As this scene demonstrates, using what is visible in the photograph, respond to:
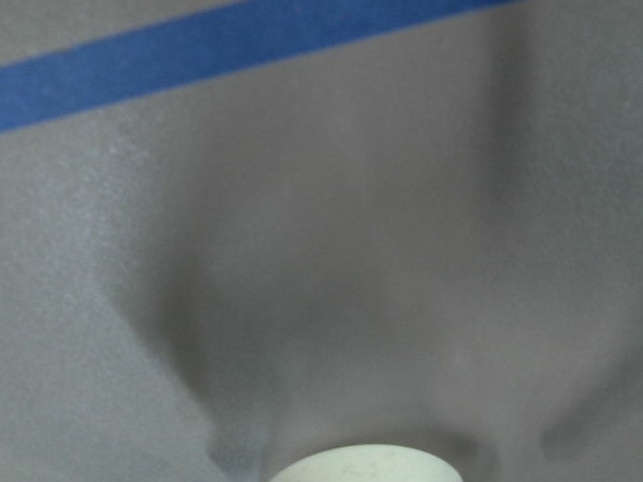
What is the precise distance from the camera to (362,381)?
0.450 ft

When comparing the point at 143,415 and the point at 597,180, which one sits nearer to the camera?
the point at 597,180

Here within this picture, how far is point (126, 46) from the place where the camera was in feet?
0.28

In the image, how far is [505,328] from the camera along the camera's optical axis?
0.419 feet

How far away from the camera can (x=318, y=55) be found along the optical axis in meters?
0.09

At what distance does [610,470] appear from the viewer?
0.17 m

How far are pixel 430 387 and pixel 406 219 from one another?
0.183ft

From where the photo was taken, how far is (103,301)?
118 mm

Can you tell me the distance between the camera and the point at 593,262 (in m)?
0.12

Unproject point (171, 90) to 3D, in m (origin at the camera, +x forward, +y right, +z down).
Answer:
(0.091, -0.027, -0.027)

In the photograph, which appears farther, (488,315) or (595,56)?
(488,315)

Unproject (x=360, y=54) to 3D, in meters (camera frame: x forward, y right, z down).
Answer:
(0.089, 0.007, -0.033)

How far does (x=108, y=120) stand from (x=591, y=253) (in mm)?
106

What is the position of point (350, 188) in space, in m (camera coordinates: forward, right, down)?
(0.104, 0.006, -0.011)

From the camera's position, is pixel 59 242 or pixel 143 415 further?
pixel 143 415

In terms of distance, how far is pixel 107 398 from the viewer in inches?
5.41

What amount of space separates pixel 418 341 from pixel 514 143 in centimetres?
5.6

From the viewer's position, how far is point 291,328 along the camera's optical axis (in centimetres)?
12.5

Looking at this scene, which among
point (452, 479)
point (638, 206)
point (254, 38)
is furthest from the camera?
point (452, 479)

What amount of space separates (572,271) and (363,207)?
0.05 metres

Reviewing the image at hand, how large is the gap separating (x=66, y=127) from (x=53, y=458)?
4.27 inches

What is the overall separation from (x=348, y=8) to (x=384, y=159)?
0.094 feet

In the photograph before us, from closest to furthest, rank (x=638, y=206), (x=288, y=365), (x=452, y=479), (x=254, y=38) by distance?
(x=254, y=38), (x=638, y=206), (x=288, y=365), (x=452, y=479)
